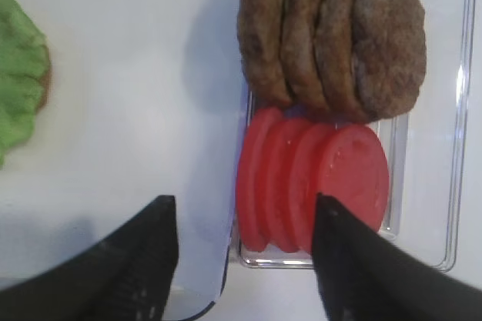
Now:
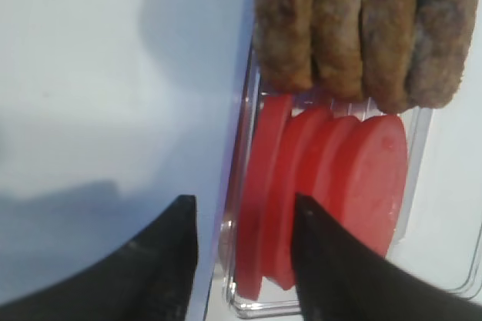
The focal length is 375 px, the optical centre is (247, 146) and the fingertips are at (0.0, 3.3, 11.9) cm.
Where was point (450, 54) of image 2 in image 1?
[379, 72]
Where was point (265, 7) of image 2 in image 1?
[244, 47]
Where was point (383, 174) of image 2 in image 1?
[361, 171]
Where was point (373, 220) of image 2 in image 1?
[356, 206]
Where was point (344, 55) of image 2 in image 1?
[304, 76]
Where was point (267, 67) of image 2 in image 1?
[252, 84]
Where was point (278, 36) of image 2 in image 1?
[254, 63]
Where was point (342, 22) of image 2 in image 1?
[299, 56]
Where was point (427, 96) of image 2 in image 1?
[373, 103]
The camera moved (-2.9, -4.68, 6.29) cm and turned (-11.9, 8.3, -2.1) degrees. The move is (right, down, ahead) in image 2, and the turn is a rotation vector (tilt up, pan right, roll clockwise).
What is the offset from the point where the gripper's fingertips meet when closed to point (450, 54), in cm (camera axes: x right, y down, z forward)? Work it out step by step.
Match in image 1: (379, 72)
Lens distortion: small
Without the rotation = (379, 72) rotated by (11.9, -8.3, 2.1) degrees = (331, -5)
Shift in x = 331 − 450 = -119 px
Pixels from centre = 331 − 247 = 84 px
Depth = (focal length × move right − pixels from centre × move ahead) / shift = (375 × (-2.9) − 84 × 6.29) / (-119) = (-1087.5 − 528.36) / (-119) = -1615.86 / (-119) = 13.6 cm
Right of the camera = (x − centre x) × depth / focal length = (450 − 247) × 13.6 / 375 = 7.4 cm
Down from the camera = (y − centre y) × depth / focal length = (54 − 146) × 13.6 / 375 = -3.3 cm
Offset = (right, down, depth) − fingertips = (7.4, -3.3, 13.6) − (0.0, 3.3, 11.9) = (7.4, -6.6, 1.7) cm
If I closed now, would that point be between the fingertips? no
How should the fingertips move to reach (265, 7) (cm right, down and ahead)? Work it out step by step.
Match in image 1: (244, 47)
Lens distortion: small
Without the rotation = (244, 47) rotated by (11.9, -8.3, 2.1) degrees = (192, -45)
Shift in x = 192 − 265 = -73 px
Pixels from centre = 192 − 247 = -55 px
Depth = (focal length × move right − pixels from centre × move ahead) / shift = (375 × (-2.9) − (-55) × 6.29) / (-73) = (-1087.5 − (-345.95)) / (-73) = -741.55 / (-73) = 10.2 cm
Right of the camera = (x − centre x) × depth / focal length = (265 − 247) × 10.2 / 375 = 0.5 cm
Down from the camera = (y − centre y) × depth / focal length = (7 − 146) × 10.2 / 375 = -3.8 cm
Offset = (right, down, depth) − fingertips = (0.5, -3.8, 10.2) − (0.0, 3.3, 11.9) = (0.5, -7.1, -1.7) cm
If I closed now, would that point be between the fingertips? no
